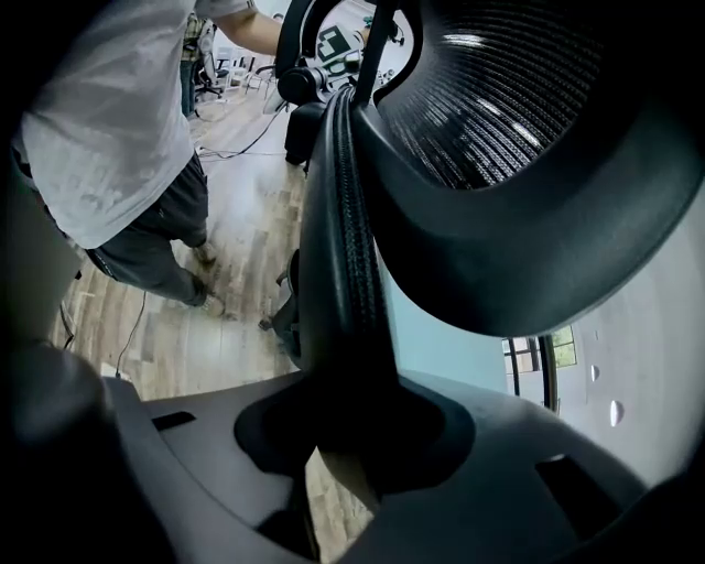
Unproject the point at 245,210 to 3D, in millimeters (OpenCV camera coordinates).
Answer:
(-919, -606, 1192)

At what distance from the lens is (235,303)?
3.026 ft

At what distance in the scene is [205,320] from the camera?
31.81 inches

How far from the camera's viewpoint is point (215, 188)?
1.124 metres

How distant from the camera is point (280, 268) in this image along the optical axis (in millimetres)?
1152

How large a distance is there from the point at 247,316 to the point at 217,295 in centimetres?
24.5

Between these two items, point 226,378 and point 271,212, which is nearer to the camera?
point 226,378

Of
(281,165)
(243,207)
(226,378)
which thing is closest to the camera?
(226,378)

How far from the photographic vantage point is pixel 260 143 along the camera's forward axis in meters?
1.571

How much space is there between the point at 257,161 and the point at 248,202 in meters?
0.682

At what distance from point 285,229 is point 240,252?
0.413m

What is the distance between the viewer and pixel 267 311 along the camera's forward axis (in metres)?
0.998

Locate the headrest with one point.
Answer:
[518, 144]

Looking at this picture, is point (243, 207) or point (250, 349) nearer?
point (250, 349)

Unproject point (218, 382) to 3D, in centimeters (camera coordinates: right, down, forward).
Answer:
(-79.0, 58.4, 72.2)

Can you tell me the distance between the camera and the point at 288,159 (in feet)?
5.375

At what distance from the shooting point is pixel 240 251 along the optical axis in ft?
3.485

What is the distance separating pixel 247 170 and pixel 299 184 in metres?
0.575
